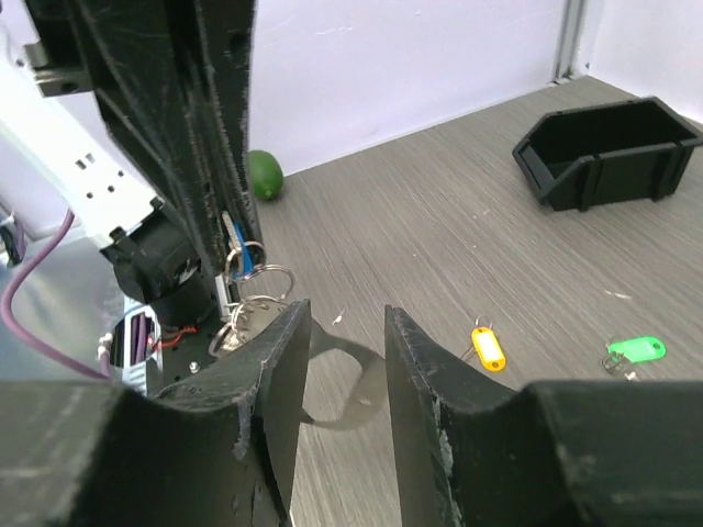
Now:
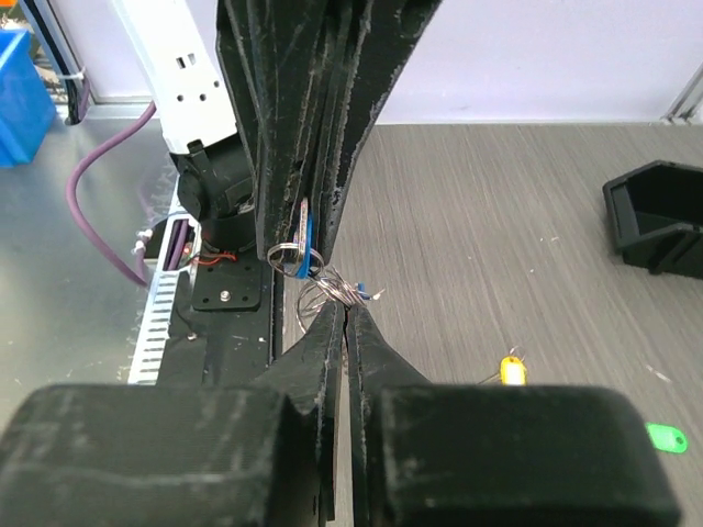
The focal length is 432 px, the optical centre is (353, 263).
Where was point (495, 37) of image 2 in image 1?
[375, 64]
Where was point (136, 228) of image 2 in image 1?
[96, 336]
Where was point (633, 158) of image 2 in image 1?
[533, 122]
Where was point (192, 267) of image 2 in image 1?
[158, 353]
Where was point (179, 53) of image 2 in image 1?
[77, 156]
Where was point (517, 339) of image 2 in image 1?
[480, 310]
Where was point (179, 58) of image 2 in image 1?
[78, 161]
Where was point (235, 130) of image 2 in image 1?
[152, 209]
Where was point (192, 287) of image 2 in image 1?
[161, 370]
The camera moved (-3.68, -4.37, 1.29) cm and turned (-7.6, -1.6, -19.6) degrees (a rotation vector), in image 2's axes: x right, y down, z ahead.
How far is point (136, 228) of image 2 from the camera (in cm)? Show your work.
Same point in image 1: (96, 336)
Lens distortion: small
With the camera's turn undone = (96, 336) rotated by (7.6, 1.6, 19.6) degrees = (112, 192)
Shift in y = 192 - 228 = -36 px
Pixels from centre = 192 - 263 = -71 px
Depth = (focal length · move down - pixels from centre · move ahead) / shift = (432 · (-4.37) - (-71) · 1.29) / (-36) = (-1887.84 - (-91.59)) / (-36) = -1796.25 / (-36) = 49.9 cm
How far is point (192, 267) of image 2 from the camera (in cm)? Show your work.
Same point in image 1: (158, 353)
Lens distortion: small
With the camera's turn undone = (158, 353) rotated by (7.6, 1.6, 19.6) degrees = (165, 228)
Shift in y = 228 - 267 = -39 px
Pixels from centre = 228 - 263 = -35 px
Depth = (focal length · move down - pixels from centre · move ahead) / shift = (432 · (-4.37) - (-35) · 1.29) / (-39) = (-1887.84 - (-45.15)) / (-39) = -1842.69 / (-39) = 47.2 cm
